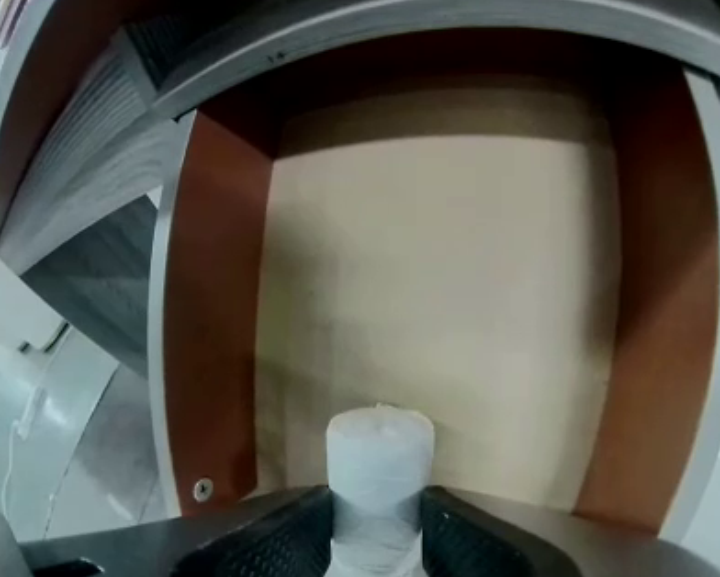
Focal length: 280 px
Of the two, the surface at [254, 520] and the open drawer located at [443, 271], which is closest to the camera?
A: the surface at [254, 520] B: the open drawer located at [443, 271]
A: the surface at [254, 520]
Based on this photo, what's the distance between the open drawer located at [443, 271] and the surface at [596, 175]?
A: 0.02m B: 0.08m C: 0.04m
B: 0.08m
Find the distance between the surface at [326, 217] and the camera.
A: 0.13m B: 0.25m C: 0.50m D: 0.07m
A: 0.13m
